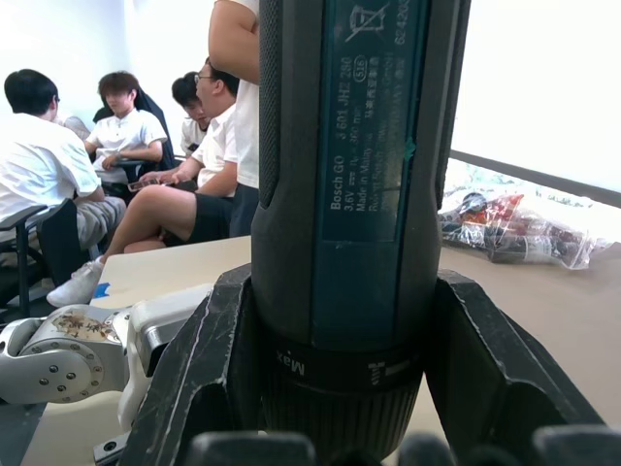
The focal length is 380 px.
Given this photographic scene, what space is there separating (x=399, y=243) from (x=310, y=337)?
0.02m

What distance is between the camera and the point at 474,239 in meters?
0.60

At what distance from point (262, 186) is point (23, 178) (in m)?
1.74

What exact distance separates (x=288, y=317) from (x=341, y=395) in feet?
0.06

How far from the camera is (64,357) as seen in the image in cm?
26.2

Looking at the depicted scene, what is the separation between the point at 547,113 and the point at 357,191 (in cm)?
92.6

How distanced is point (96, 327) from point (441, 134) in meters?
0.29

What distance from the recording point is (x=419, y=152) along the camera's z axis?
2.40 inches

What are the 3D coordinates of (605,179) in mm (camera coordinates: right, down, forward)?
(534, -89, 684)

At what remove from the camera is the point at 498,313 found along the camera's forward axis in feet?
0.22

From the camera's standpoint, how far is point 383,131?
0.194 ft

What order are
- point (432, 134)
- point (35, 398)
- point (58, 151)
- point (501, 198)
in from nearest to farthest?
point (432, 134)
point (35, 398)
point (501, 198)
point (58, 151)

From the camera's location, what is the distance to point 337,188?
0.06m

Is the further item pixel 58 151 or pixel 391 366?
pixel 58 151

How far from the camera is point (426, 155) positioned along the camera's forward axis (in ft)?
0.20

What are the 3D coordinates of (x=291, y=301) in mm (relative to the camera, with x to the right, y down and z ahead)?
(-3, 13, 68)

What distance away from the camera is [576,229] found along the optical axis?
21.25 inches

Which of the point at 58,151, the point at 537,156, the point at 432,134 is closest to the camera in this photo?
the point at 432,134

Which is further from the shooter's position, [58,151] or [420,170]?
[58,151]

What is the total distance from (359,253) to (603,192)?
0.80 metres

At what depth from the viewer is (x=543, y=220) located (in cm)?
56.1

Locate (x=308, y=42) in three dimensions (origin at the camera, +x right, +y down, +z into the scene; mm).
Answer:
(0, -28, 58)

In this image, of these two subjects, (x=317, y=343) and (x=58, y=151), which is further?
(x=58, y=151)
